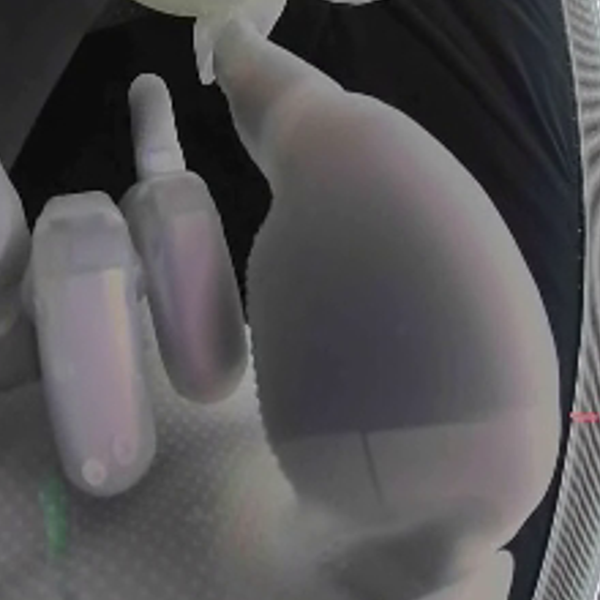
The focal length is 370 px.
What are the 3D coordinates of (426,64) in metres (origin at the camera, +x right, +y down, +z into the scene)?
(0.384, -0.519, 0.937)

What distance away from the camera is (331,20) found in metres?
0.802

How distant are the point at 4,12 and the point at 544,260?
4.632ft

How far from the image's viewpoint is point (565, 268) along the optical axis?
3.909 ft

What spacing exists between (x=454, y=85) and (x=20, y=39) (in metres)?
1.112

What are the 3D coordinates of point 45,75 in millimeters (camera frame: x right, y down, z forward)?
(-216, -140, 234)

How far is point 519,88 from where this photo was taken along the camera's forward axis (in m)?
1.153

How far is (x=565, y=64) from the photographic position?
1.377 meters

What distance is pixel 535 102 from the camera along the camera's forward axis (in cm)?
120.0

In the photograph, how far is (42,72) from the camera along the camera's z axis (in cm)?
22.7

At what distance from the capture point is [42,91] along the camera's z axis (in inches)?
9.56

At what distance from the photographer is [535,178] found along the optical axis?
1.144 m

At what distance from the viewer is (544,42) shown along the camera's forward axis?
1.299 meters

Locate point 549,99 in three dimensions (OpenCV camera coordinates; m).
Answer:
(1.067, -0.579, 1.254)
